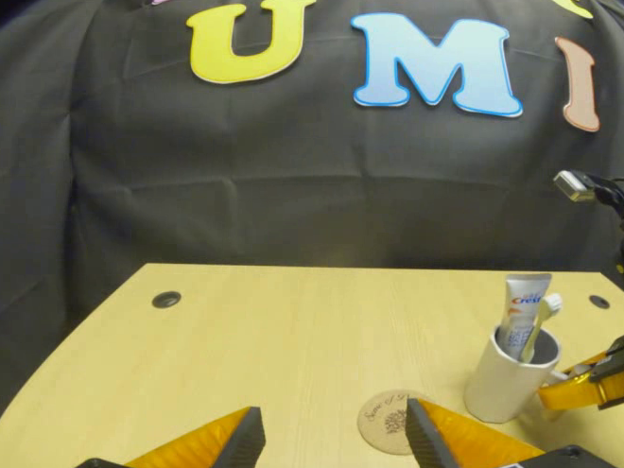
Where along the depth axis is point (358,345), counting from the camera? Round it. ~35 centimetres
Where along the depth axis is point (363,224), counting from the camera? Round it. ~66 centimetres
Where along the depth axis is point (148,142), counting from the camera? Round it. ~63 centimetres
